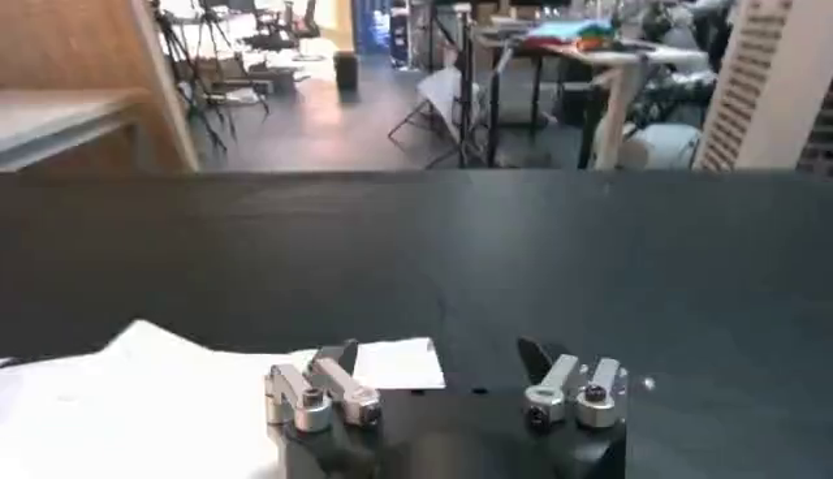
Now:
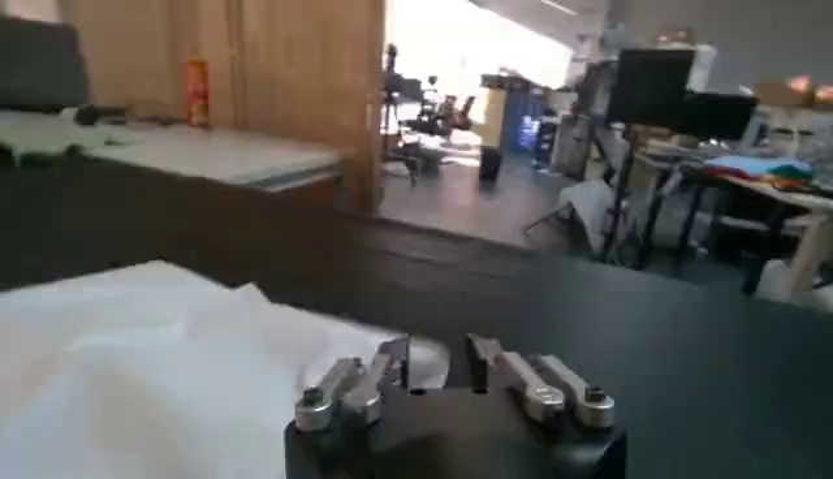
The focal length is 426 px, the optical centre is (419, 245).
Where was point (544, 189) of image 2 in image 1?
[406, 87]
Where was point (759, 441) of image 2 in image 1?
[457, 320]
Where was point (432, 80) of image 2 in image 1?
out of view
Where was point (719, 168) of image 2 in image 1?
[539, 38]
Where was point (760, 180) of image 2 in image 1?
[571, 44]
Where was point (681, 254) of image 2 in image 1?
[534, 126]
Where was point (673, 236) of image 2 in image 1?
[525, 110]
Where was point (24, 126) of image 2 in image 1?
out of view
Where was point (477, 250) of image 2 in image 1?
[243, 185]
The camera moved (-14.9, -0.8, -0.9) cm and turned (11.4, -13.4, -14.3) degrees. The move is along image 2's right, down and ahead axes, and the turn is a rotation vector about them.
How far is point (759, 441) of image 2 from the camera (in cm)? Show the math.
In image 1: (457, 320)
Lens distortion: small
With the camera's turn undone = (457, 320) rotated by (-11.4, 13.4, 14.3) degrees = (533, 438)
Shift in x = 533 - 759 = -226 px
Pixels from centre = 533 - 419 = 114 px
Depth = (focal length * move right - pixels from centre * move ahead) / shift = (426 * (-14.9) - 114 * (-0.9)) / (-226) = (-6347.4 - (-102.6)) / (-226) = -6244.8 / (-226) = 27.6 cm
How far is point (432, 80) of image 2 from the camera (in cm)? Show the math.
In image 1: out of view, so can't triangulate
Depth by eye: about 611.9 cm
